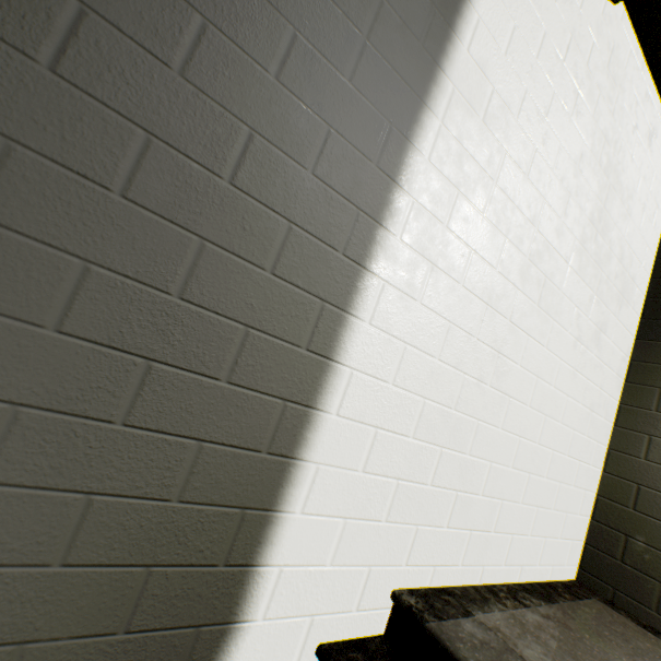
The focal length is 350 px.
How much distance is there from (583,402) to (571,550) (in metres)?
1.00

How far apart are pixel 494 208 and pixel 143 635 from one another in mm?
1919

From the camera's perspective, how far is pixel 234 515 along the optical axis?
1.03 meters

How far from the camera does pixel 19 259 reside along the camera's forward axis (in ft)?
2.38

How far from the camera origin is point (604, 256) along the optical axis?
2.20m

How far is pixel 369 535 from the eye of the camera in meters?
1.32

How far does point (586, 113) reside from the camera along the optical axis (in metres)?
1.92

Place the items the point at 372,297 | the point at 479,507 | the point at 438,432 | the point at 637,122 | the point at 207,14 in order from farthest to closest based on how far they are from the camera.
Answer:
the point at 637,122 > the point at 479,507 > the point at 438,432 > the point at 372,297 > the point at 207,14

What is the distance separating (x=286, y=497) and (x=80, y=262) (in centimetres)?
86

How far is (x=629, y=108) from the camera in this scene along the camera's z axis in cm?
221

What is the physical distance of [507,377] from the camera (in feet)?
5.66

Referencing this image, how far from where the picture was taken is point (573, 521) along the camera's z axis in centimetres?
228

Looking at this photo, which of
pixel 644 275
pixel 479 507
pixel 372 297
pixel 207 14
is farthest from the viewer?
pixel 644 275

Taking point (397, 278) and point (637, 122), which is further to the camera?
point (637, 122)

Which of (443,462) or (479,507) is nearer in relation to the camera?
(443,462)

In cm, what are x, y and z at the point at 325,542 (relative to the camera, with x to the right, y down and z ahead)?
(-2, 73, 121)

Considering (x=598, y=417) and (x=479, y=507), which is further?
(x=598, y=417)

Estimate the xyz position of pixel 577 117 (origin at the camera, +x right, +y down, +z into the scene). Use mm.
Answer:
(1340, -1155, 1870)

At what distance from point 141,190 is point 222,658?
1.32 meters

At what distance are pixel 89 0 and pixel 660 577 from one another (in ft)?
11.7

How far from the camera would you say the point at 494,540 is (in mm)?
1791

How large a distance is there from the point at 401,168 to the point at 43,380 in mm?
1214

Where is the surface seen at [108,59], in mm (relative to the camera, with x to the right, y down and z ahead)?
(-489, -598, 773)
